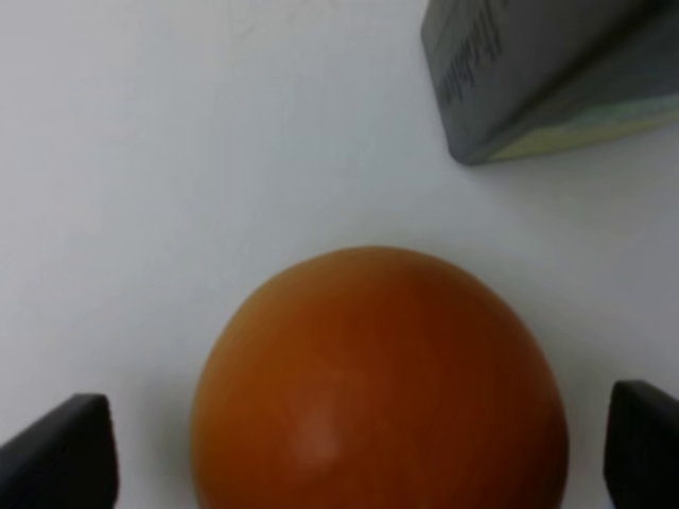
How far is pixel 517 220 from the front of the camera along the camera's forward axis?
139 millimetres

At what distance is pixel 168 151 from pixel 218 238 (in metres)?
0.022

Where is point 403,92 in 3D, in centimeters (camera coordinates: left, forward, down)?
(-1.4, 13.9, -3.6)

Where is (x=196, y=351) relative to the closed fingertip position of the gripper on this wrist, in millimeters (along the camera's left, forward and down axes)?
(36, 21, -10)

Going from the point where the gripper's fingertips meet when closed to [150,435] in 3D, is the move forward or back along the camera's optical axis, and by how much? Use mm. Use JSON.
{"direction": "forward", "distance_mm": 20}

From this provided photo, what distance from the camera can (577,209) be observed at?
139 millimetres

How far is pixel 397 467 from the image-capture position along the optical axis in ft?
0.289

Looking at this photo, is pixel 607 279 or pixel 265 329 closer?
pixel 265 329

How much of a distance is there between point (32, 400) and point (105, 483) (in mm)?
35

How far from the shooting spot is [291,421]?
91 mm

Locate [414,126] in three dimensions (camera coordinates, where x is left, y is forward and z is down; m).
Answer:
(-0.016, 0.139, -0.029)

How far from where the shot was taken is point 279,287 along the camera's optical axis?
108 millimetres

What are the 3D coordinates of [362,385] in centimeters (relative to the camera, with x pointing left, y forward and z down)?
(-0.3, 9.0, 1.8)

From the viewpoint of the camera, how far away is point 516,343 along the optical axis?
99 millimetres

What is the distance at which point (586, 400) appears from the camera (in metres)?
0.139

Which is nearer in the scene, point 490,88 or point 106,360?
point 490,88

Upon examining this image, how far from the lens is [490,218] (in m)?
0.139

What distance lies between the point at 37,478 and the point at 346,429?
4.5 cm

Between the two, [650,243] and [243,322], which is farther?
[650,243]

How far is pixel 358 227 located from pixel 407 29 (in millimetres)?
44

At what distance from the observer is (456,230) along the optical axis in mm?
138

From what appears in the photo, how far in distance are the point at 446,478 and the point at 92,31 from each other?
0.379 feet

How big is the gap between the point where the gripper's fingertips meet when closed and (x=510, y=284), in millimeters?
45

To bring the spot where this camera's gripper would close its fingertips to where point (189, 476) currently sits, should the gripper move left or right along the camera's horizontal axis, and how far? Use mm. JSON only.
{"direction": "left", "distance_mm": 38}
